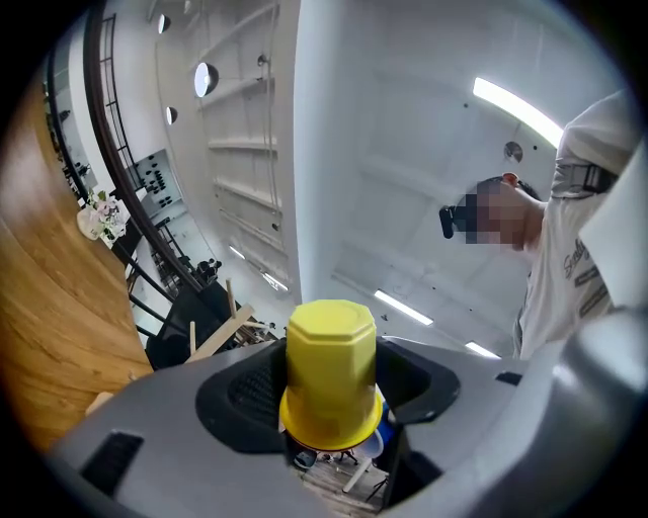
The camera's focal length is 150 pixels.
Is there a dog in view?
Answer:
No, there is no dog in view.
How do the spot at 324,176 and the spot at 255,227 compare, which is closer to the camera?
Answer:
spot at 324,176
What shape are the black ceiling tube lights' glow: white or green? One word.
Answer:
White
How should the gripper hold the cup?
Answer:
Grip it gently around its sides so that it doesn't get crushed or slip.
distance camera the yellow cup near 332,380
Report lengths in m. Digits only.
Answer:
0.07
